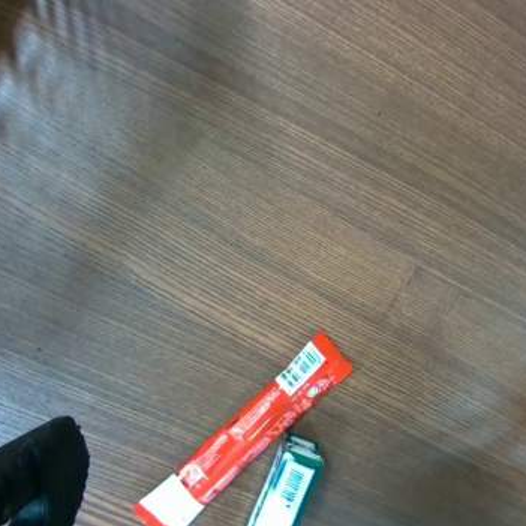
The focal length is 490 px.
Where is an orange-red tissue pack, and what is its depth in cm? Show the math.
Pixel: (170, 508)
Opposite edges: (229, 422), (258, 453)
Apparent span = √((258 − 229)² + (453 − 422)²) = 42 px
Physical span ≈ 2.6 cm
Depth = focal length × physical span ÷ apparent span = 490 × 2.6 ÷ 42 = 30.3 cm
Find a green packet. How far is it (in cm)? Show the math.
Pixel: (295, 466)
Opposite edges: (265, 485), (306, 501)
Apparent span = √((306 − 265)² + (501 − 485)²) = 44 px
Physical span ≈ 2.6 cm
Depth = focal length × physical span ÷ apparent span = 490 × 2.6 ÷ 44 = 29.0 cm
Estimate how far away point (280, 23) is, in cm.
31.5
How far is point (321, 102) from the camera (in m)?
0.32
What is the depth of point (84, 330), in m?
0.29
